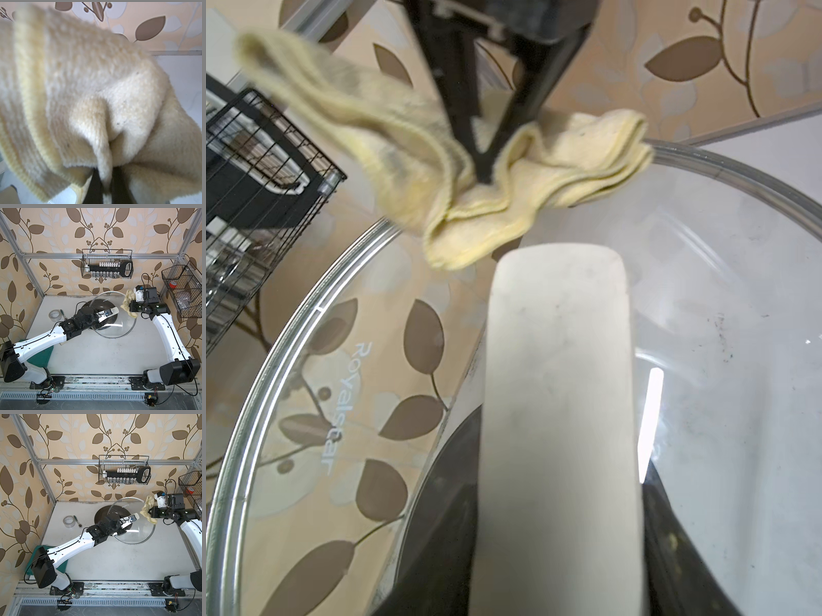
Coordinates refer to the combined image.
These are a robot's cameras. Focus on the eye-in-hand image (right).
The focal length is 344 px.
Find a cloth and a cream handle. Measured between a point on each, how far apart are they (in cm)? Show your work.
Cloth: pixel (546, 175), depth ≈ 15.5 cm
Cream handle: pixel (557, 399), depth ≈ 7.8 cm
Offset across the image ≈ 7.6 cm
Depth offset = 15.5 - 7.8 = 7.7 cm
Straight-line distance = sqrt(offset across the image^2 + depth offset^2) = sqrt(7.6^2 + 7.7^2) = 10.8 cm
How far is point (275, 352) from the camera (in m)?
0.17
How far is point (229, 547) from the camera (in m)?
0.14
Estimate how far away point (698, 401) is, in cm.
35.7
